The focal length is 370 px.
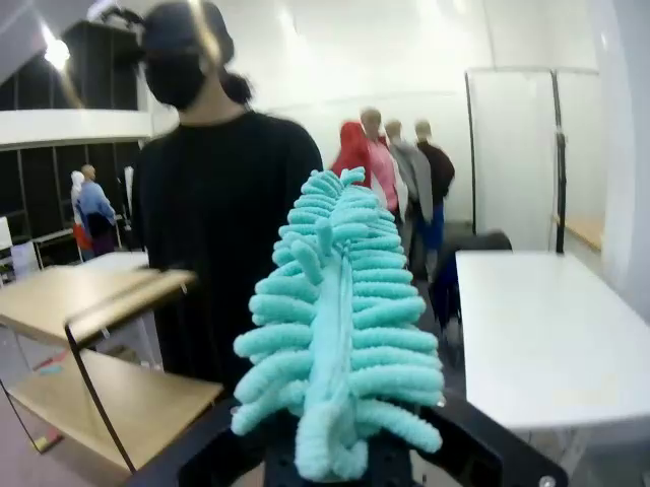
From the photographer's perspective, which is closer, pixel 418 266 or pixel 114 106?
pixel 418 266

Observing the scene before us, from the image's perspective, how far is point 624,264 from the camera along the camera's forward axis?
3.542 ft

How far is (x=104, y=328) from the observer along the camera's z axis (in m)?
0.306

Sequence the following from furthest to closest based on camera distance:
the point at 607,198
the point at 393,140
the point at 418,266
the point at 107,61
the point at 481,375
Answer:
the point at 107,61, the point at 418,266, the point at 393,140, the point at 607,198, the point at 481,375

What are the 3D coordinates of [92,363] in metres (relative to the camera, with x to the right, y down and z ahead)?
(-0.433, 0.206, 0.567)

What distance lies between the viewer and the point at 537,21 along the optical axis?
4.161 m

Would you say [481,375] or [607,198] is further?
[607,198]

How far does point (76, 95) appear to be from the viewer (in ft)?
18.314

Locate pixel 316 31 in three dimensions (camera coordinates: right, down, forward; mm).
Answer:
(-129, -3343, 4828)

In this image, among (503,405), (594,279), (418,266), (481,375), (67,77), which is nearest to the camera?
(503,405)

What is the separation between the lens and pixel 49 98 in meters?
5.052

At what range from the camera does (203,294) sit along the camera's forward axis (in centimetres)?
70.2

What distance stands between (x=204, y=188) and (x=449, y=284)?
1.978m

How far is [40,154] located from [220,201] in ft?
25.294

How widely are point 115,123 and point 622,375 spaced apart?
28.460ft

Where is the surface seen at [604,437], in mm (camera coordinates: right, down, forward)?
(1326, 875, 1203)

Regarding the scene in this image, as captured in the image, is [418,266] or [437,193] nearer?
[437,193]

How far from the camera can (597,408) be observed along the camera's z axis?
51.8 centimetres

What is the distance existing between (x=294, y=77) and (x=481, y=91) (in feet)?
9.961

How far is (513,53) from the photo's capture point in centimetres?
442.8

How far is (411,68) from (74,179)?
5240 millimetres

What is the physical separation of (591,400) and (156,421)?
2.513 feet

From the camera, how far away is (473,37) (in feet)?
14.556
